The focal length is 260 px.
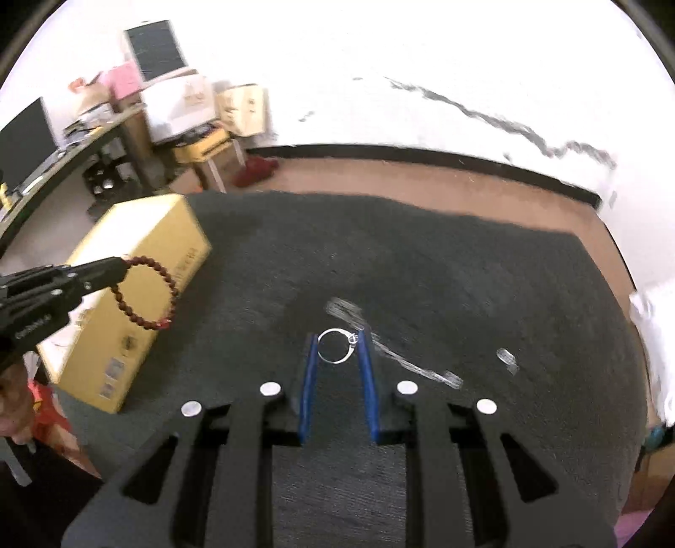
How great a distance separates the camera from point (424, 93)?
107.5 cm

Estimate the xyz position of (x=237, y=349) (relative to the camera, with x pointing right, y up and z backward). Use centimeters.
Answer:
(-11.3, -8.2, -26.5)

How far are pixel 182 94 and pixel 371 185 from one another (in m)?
1.211

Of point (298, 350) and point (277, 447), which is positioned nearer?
point (277, 447)

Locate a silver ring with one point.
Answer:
(336, 347)

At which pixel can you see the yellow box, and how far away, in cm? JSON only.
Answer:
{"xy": [139, 270], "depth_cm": 25.5}

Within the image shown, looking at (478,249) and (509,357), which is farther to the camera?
(478,249)

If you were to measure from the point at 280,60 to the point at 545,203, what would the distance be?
1.766 metres

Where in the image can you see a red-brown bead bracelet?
[146, 295]

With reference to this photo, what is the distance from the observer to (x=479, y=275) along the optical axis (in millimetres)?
293

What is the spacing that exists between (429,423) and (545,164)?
1.714 meters

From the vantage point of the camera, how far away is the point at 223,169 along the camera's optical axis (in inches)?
53.44

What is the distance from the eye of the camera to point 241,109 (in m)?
1.256

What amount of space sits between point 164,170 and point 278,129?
2.652 ft

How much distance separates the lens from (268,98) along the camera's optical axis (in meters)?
1.327

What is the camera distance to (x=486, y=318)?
0.831 feet

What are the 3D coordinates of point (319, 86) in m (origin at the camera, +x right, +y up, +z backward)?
(-0.117, 1.111, -1.210)

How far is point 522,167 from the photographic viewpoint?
114.6 centimetres

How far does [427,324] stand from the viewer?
26.0 cm

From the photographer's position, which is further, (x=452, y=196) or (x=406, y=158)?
(x=406, y=158)
